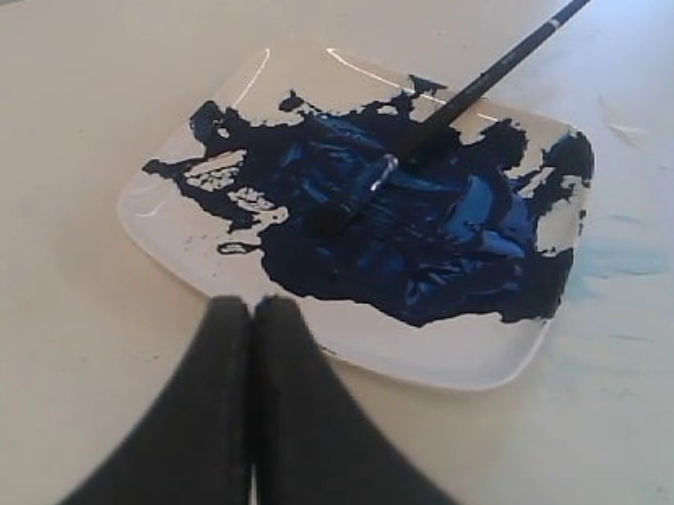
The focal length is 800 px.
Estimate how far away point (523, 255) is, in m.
0.441
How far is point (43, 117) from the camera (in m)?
0.526
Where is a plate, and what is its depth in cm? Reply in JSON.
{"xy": [440, 359], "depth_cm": 38.8}
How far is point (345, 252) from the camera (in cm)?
44.0
